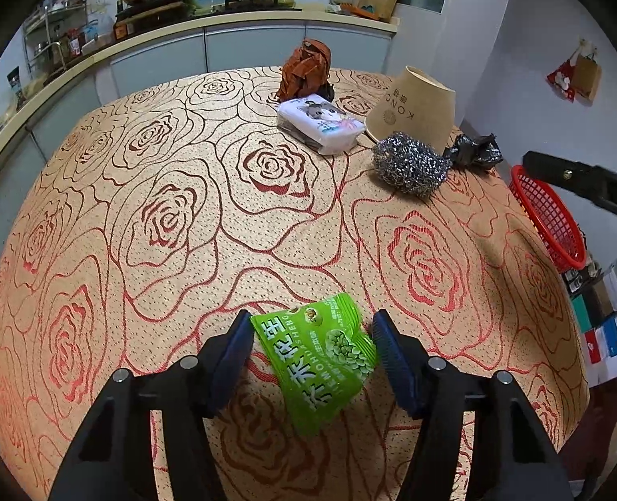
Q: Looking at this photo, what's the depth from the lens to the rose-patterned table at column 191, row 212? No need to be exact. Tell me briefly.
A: Roughly 160 mm.
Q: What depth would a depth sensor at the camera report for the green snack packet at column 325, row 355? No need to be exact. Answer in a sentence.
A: The camera is 112 mm from the green snack packet at column 325, row 355.
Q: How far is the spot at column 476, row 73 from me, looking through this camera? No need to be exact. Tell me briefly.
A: 634 mm or so.
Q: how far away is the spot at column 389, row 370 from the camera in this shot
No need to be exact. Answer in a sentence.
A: The camera is 91 mm from the spot at column 389, row 370.
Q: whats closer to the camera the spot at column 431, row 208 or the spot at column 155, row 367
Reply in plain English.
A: The spot at column 155, row 367, by the look of it.
